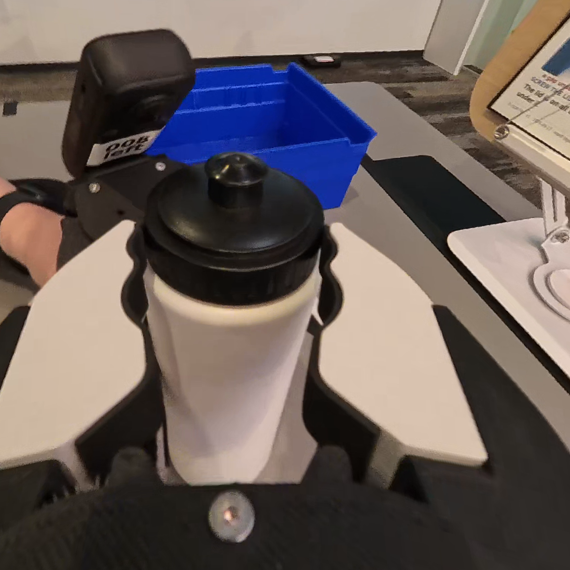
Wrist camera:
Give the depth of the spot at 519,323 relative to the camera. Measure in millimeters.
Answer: Its depth is about 403 mm.
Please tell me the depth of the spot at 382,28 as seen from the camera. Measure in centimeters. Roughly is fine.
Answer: Depth: 294 cm.
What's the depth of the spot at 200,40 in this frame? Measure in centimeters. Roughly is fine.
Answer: That's 249 cm.
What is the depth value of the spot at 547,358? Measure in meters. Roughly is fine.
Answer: About 0.38 m from the camera.
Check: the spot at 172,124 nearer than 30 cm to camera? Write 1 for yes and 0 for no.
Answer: 0
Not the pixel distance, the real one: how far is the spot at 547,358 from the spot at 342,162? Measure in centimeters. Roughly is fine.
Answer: About 26 cm apart.
